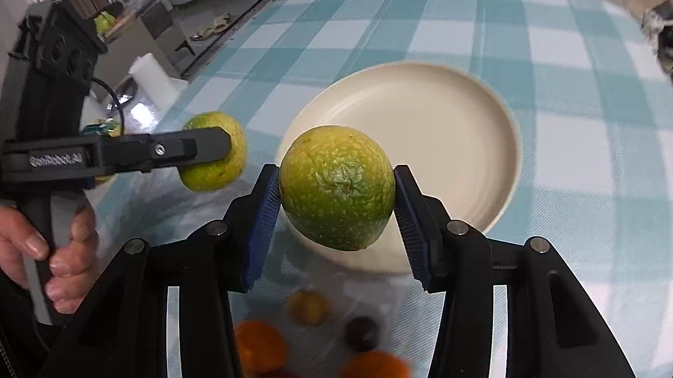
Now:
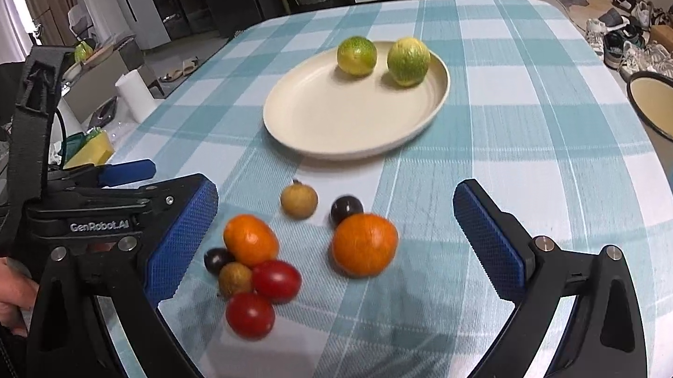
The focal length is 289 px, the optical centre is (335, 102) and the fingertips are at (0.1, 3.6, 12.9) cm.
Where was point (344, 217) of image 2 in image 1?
[361, 349]
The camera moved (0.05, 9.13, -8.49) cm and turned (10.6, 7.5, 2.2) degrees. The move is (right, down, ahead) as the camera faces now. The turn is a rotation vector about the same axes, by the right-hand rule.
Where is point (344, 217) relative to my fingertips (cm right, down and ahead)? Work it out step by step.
In image 1: (361, 349)
Lens distortion: too large to triangulate
Depth by eye ≈ 19.3 cm
Right of the camera ≈ 0.6 cm
Down from the camera ≈ 8.1 cm
From the fingertips = (right, down, depth) - fingertips = (0.6, 8.1, 19.3) - (0.1, 3.6, 12.9) = (0.5, 4.5, 6.4) cm
Is that point where the fingertips would close? no
